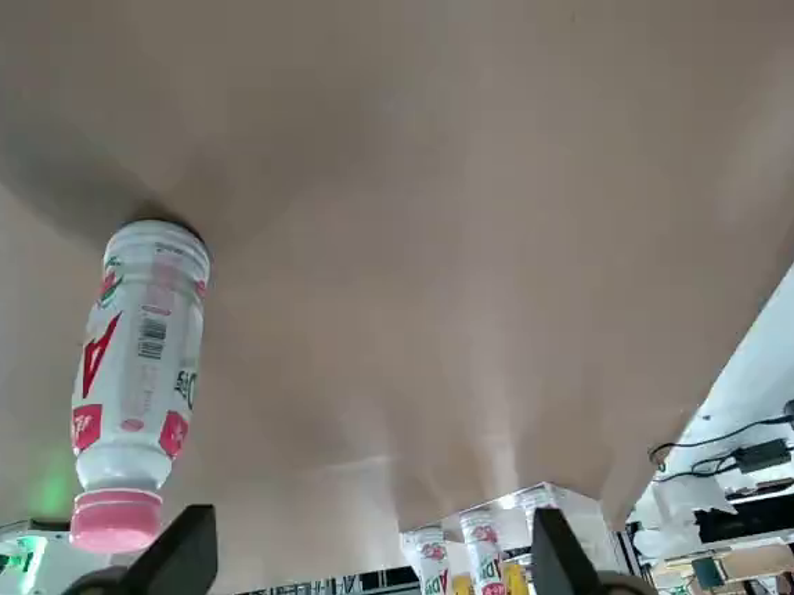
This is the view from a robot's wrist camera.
Query: image from the wrist: is it up or down to get on the bottle
(A) down
(B) up
Result: B
Query: How far apart sideways are the gripper tips and the bottle, and in what direction?
(A) 14 centimeters right
(B) 14 centimeters left
Result: B
Query: What distance separates the bottle from the camera?
(A) 29 centimeters
(B) 10 centimeters
(C) 6 centimeters
(D) 17 centimeters
Result: A
